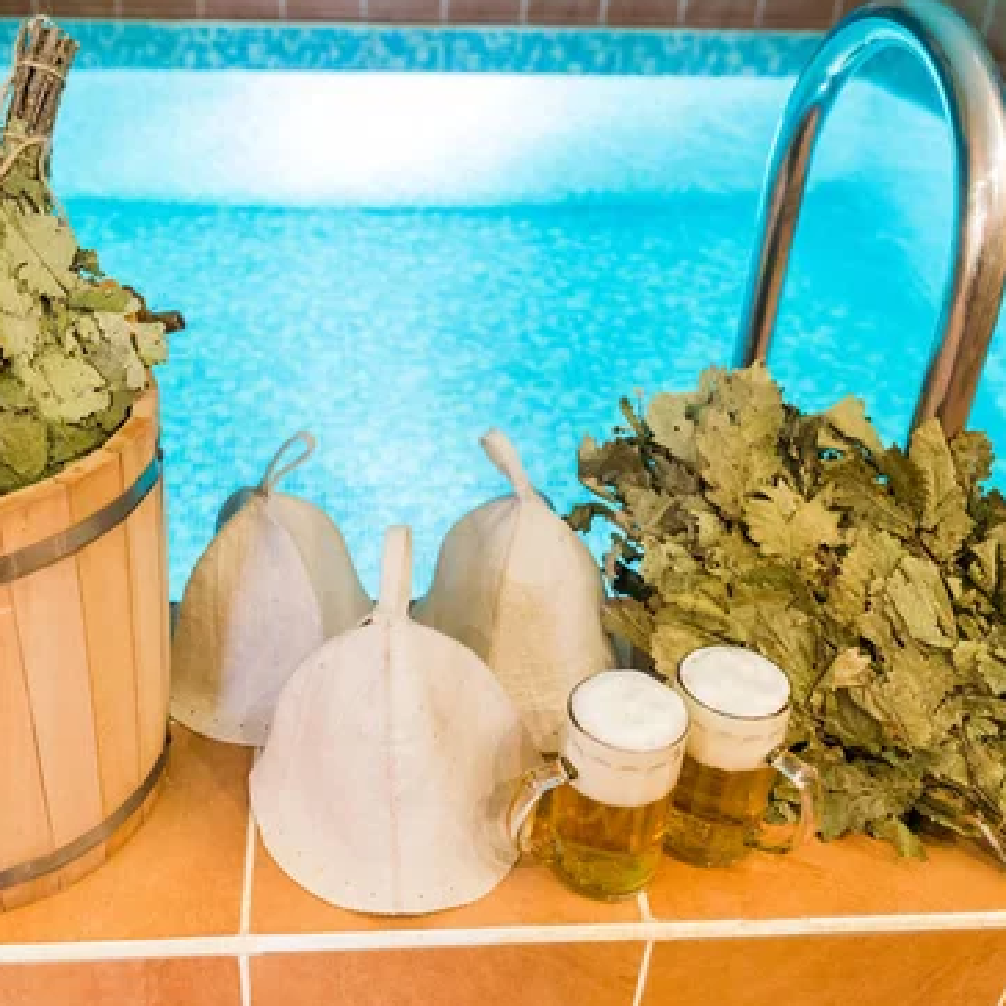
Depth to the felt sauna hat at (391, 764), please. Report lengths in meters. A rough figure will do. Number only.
1.08

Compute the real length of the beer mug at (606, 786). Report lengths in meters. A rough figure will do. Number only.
0.16

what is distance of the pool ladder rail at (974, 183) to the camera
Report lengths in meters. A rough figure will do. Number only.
1.11

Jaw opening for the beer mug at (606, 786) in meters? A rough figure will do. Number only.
0.10

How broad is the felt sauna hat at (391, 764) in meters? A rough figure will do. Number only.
0.20

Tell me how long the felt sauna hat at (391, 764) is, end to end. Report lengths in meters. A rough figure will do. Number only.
0.29

